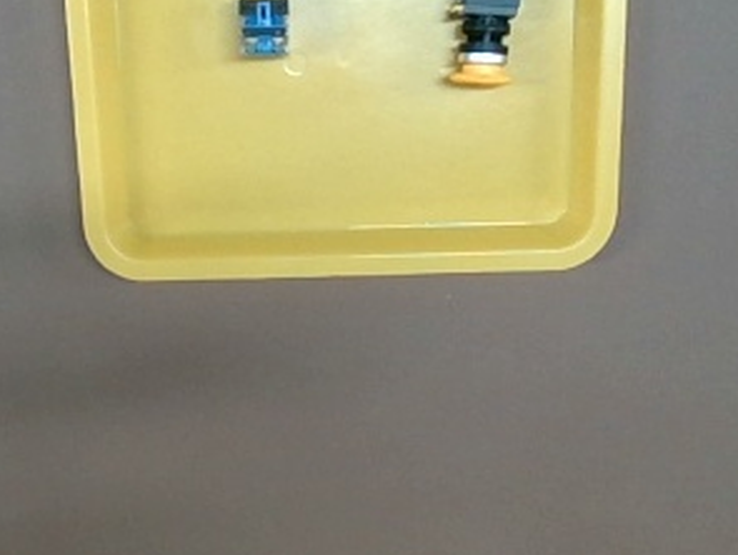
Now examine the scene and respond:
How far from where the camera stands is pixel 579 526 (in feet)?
2.264

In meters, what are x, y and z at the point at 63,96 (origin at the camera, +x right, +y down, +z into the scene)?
(-0.195, -0.116, 0.601)

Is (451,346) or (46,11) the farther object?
(451,346)

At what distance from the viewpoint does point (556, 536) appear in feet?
2.267

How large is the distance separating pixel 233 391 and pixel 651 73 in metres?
0.337

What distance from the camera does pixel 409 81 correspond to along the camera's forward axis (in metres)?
0.613

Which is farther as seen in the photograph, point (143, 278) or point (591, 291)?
point (591, 291)

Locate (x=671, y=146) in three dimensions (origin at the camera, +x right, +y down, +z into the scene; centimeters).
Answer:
(18.9, -8.3, 62.9)

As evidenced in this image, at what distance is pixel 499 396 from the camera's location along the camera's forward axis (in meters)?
0.664

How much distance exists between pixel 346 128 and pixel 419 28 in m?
0.076

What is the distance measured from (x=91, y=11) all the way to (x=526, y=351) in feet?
1.163

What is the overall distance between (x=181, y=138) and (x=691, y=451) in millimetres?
402

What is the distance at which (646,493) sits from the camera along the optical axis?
0.687 m

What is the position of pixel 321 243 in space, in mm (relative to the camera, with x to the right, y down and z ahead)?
(-32, -22, 625)

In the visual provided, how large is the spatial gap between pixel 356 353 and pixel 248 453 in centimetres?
10.3

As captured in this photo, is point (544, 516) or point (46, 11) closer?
point (46, 11)

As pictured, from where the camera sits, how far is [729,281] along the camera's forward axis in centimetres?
65.2

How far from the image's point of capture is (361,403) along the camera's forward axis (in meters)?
0.660

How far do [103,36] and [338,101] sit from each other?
0.152m

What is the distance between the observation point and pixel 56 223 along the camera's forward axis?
0.621 metres

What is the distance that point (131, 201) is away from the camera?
2.043 ft
